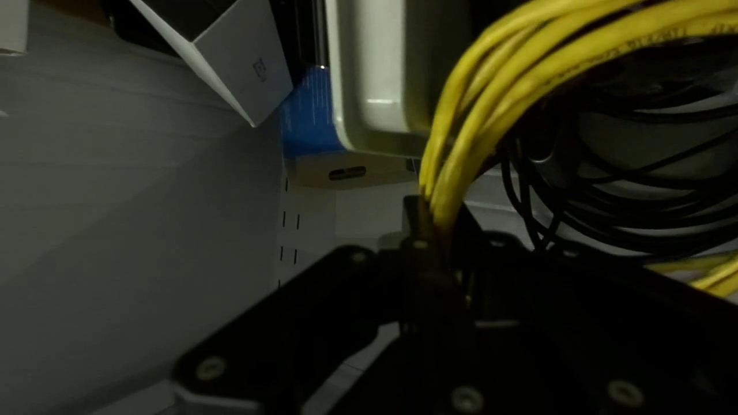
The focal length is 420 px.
Estimate the real-world distance between the spot at pixel 712,388 and the spot at pixel 470,293. In centimeters, please.
Roughly 6 centimeters

Quick one: depth of the spot at pixel 484,126 in centimeters?
Roughly 13 centimeters

How far does the spot at pixel 615,385 lie from the point of view of this shot in centimeters?
Roughly 7 centimeters

Estimate depth: the spot at pixel 470,293. In centimeters, please.
Roughly 13 centimeters

Say the depth of the spot at pixel 549,77. In centimeters, please.
Roughly 12 centimeters

